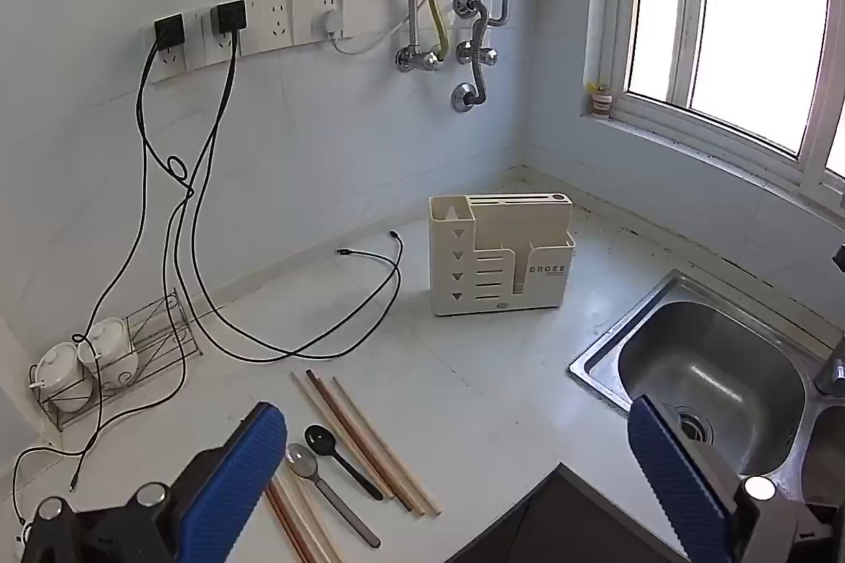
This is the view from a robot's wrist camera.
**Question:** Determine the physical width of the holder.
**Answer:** 0.211 m

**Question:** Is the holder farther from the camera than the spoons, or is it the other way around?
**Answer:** The holder

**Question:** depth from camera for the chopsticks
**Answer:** 0.481 m

